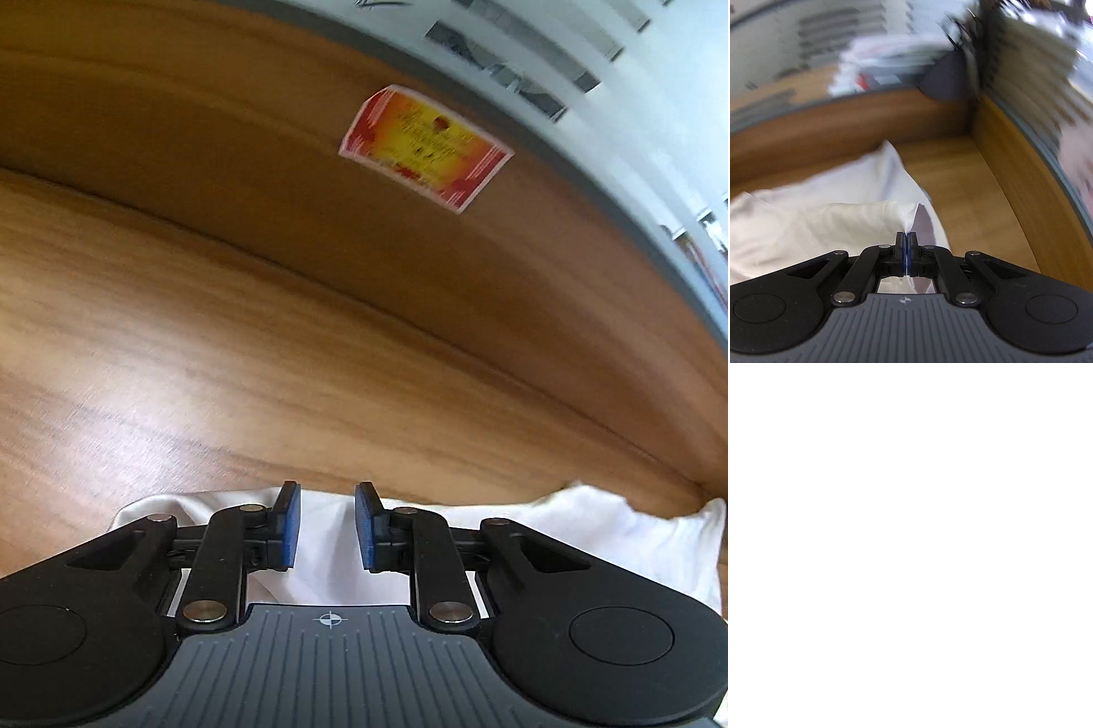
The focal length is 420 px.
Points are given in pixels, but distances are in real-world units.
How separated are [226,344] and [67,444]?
9.1cm

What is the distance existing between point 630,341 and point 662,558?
236 millimetres

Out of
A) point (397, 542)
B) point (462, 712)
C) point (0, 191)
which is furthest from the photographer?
point (0, 191)

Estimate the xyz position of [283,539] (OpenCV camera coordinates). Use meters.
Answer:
(-0.019, 0.041, 0.093)

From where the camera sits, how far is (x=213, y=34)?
12.6cm

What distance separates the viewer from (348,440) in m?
0.209

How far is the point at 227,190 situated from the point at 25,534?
0.188 m

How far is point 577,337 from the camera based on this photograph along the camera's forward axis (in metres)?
0.247

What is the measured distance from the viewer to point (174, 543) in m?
0.080

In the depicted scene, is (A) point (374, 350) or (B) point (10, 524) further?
(A) point (374, 350)

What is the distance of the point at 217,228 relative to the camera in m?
0.222

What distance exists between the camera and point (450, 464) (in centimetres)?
23.3

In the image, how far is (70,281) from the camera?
17.5 centimetres

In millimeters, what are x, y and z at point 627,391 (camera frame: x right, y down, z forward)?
(203, 18, 280)

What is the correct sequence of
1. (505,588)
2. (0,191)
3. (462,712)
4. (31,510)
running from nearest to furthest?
(462,712) < (505,588) < (31,510) < (0,191)

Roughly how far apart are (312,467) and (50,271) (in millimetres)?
170

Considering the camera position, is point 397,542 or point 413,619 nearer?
point 413,619

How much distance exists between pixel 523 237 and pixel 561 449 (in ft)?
0.545

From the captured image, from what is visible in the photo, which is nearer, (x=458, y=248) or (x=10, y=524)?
(x=10, y=524)

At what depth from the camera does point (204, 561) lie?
70 millimetres

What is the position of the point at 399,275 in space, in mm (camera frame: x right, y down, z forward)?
(20, -49, 235)

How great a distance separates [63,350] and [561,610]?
0.675 ft

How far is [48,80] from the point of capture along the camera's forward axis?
0.436 feet
